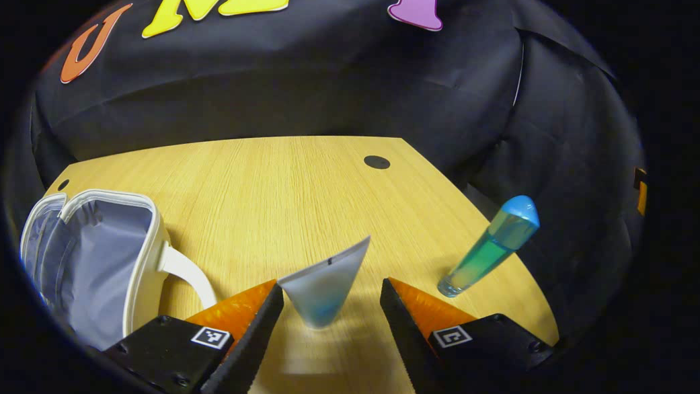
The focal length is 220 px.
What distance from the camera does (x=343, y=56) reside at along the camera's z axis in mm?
346

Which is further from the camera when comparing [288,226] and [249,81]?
[249,81]

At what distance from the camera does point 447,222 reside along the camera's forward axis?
0.975 ft

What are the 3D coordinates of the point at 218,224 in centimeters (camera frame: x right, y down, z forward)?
(-16.5, 4.0, 22.9)

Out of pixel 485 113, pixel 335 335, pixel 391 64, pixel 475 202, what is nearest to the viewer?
pixel 335 335

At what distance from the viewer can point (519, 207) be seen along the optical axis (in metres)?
0.121

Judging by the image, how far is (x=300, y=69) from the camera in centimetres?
34.4

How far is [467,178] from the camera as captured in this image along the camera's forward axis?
66.1cm

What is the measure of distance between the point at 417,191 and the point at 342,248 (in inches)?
7.25

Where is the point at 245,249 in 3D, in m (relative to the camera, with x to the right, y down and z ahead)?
(-0.115, 0.067, 0.211)

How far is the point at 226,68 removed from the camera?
11.35 inches

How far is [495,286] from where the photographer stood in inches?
8.21

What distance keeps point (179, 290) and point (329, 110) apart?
451 mm

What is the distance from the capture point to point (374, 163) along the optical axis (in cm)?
40.4

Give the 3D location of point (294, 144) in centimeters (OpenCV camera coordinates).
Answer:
(-11.3, -12.3, 42.0)

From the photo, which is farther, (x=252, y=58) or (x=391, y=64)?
(x=391, y=64)

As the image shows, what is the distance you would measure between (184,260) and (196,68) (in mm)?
402

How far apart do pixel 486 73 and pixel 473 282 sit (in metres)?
0.598

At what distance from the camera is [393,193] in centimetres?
33.6

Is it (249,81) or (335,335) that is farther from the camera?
(249,81)

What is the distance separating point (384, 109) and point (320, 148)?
0.191 m

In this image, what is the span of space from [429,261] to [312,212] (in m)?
0.165

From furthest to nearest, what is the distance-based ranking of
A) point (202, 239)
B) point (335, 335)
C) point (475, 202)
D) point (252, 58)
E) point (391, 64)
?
1. point (475, 202)
2. point (391, 64)
3. point (252, 58)
4. point (202, 239)
5. point (335, 335)
